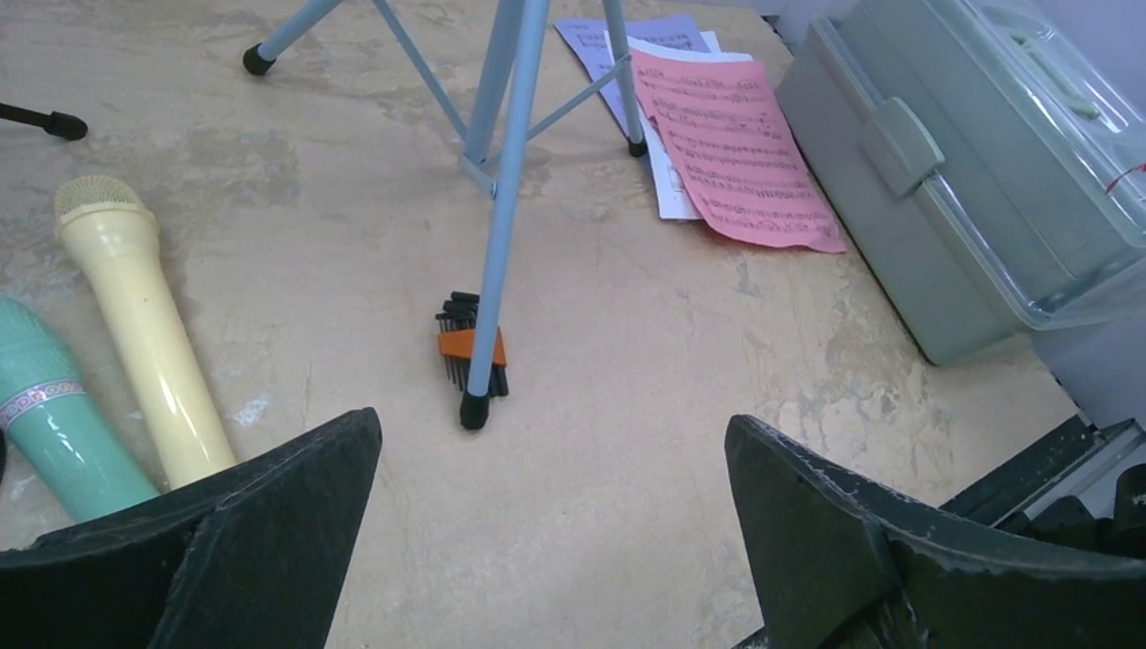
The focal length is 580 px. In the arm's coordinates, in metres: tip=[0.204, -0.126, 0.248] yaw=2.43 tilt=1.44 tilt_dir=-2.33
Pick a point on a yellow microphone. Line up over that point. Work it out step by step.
Yellow microphone: at (106, 222)
Going straight down, the gripper lands at: (432, 590)
Offset right in the image ≈ -0.220 m
Offset up in the image ≈ 0.176 m
Image right, in the arm's axes = (cos(yaw), sin(yaw)) = (cos(2.43), sin(2.43)) = (-0.757, 0.653)
Image up, in the arm's axes = (-sin(yaw), cos(yaw)) = (-0.653, -0.757)
Move = offset right × image right + offset up × image up = -0.220 × (-0.757, 0.653) + 0.176 × (-0.653, -0.757) = (0.052, -0.277) m
Target = tip + move = (0.204, -0.126) + (0.052, -0.277) = (0.256, -0.403) m
Distance to move = √(0.052² + (-0.277)²) = 0.282 m
Lined up before moving (within 0.02 m)? 0.282 ≥ 0.02, so no
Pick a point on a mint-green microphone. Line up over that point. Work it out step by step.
Mint-green microphone: at (57, 429)
Going straight down, the gripper lands at: (432, 590)
Offset right in the image ≈ -0.195 m
Offset up in the image ≈ 0.055 m
Image right, in the arm's axes = (cos(yaw), sin(yaw)) = (cos(2.43), sin(2.43)) = (-0.757, 0.653)
Image up, in the arm's axes = (-sin(yaw), cos(yaw)) = (-0.653, -0.757)
Move = offset right × image right + offset up × image up = -0.195 × (-0.757, 0.653) + 0.055 × (-0.653, -0.757) = (0.112, -0.169) m
Target = tip + move = (0.204, -0.126) + (0.112, -0.169) = (0.316, -0.295) m
Distance to move = √(0.112² + (-0.169)²) = 0.203 m
Lined up before moving (within 0.02 m)? 0.203 ≥ 0.02, so no
